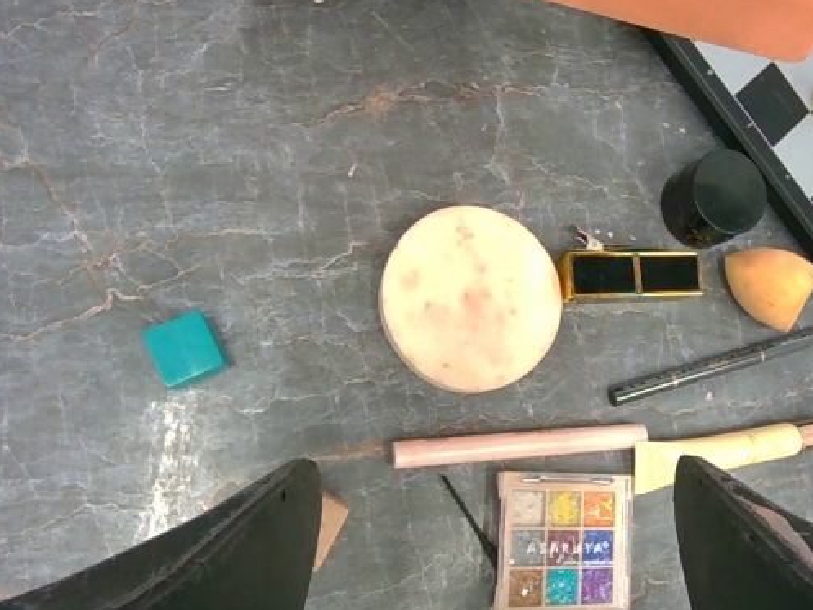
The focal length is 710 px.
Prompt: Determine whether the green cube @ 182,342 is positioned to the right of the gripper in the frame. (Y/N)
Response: N

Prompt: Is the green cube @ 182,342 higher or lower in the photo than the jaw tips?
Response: higher

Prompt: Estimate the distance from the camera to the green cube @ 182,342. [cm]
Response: approx. 28.8 centimeters

